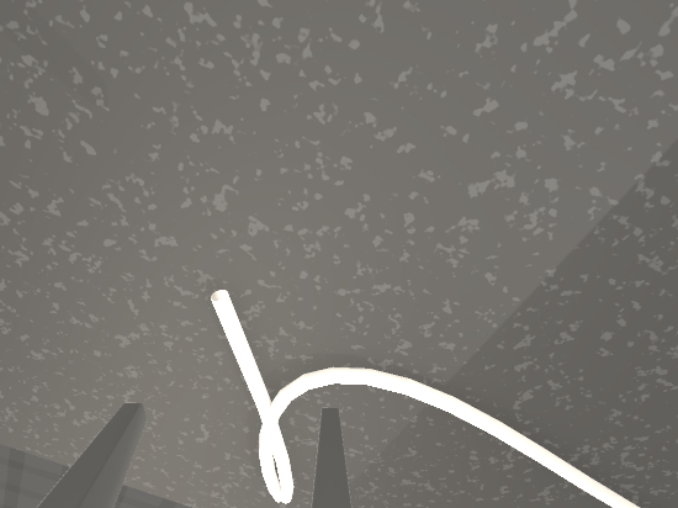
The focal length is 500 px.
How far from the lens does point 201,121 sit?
129mm

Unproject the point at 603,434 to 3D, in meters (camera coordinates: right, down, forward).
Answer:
(0.096, 0.066, 0.183)

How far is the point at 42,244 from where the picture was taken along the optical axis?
0.157 meters

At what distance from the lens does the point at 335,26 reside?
11.3 cm

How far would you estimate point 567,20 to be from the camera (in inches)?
4.26

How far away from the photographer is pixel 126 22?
117mm

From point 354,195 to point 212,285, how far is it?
56mm

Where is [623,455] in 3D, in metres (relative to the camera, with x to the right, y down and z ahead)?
(0.107, 0.076, 0.189)

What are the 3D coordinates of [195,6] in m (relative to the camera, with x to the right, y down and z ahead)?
(-0.032, -0.055, 0.113)

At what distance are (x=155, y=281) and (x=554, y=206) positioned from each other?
0.120m

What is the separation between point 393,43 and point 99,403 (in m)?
0.175

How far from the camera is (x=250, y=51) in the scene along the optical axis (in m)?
0.118

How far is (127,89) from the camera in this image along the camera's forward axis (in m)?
0.126

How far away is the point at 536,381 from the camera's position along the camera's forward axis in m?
0.171

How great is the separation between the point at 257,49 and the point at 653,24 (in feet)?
0.282

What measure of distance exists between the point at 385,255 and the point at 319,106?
47 millimetres

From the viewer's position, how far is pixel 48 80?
0.126 meters
